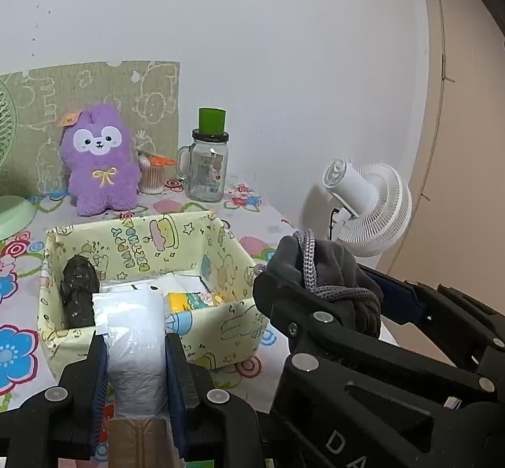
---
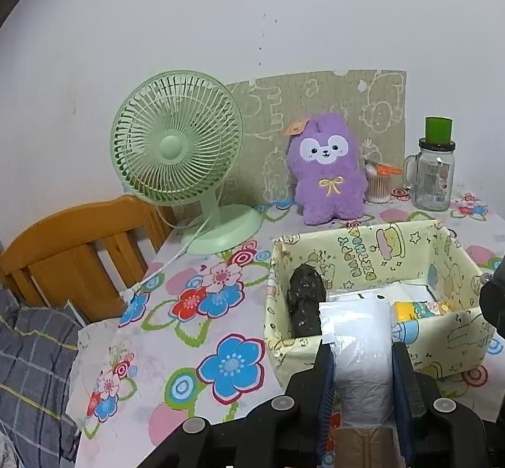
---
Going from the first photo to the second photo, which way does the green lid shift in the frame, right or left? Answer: right
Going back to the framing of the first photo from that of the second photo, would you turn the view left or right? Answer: right
